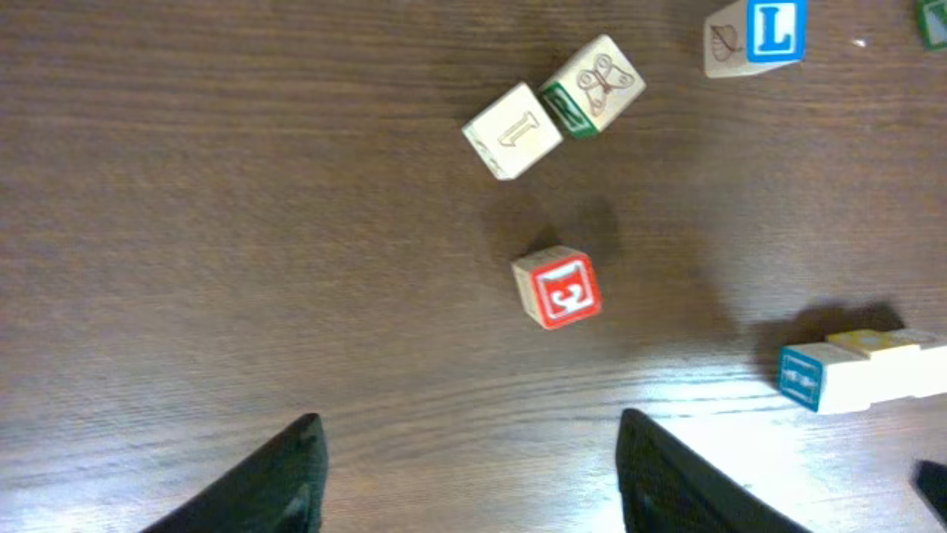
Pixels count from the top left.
Query: Where does the red-faced cube at (554, 273) sit, left or right, with respect to the gripper?
Result: Right
Query: how much further does the gripper need to advance to be level with the red-faced cube at (554, 273)
Result: About 12.9 centimeters
Query: Is the butterfly cube at (594, 88) sitting left or right of the fingertips?
Result: Right
Query: how far till the fingertips are even with the butterfly cube at (594, 88)
Result: About 15.6 centimeters
